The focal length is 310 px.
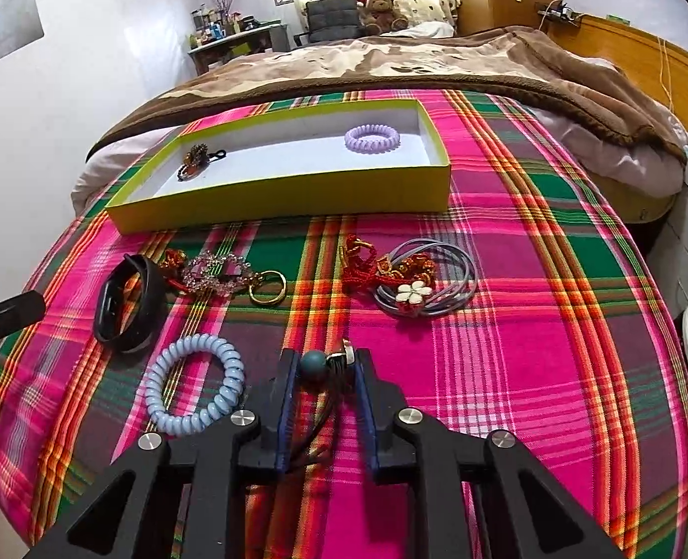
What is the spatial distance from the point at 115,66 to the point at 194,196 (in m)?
1.933

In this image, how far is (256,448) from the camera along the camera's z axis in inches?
2.66

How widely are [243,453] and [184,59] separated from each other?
269.7 cm

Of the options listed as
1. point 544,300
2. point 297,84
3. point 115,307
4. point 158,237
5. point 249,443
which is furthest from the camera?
point 297,84

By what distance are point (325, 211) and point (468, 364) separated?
129 mm

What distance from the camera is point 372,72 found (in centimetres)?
78.8

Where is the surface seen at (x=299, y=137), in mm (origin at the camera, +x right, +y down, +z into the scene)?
(-45, -150, 296)

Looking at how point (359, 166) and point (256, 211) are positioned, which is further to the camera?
point (359, 166)

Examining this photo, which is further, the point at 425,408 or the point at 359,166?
the point at 359,166

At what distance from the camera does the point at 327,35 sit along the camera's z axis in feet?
6.051

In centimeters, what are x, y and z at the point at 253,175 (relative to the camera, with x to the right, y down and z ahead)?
(-7.8, -9.2, 25.1)

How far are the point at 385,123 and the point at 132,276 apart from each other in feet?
0.873

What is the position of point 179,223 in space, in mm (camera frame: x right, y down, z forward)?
(-128, -44, 213)

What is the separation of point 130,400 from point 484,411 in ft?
0.555

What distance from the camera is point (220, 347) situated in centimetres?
13.3

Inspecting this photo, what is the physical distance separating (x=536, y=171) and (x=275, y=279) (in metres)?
0.228

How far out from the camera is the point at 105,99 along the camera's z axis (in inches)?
43.32

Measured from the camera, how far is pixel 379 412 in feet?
0.264

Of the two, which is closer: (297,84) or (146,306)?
(146,306)

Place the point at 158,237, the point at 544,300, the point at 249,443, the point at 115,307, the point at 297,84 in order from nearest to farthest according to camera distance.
the point at 249,443
the point at 544,300
the point at 115,307
the point at 158,237
the point at 297,84

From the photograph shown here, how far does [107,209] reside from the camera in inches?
8.05

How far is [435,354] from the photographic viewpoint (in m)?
0.127

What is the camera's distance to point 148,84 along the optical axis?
1.410 metres
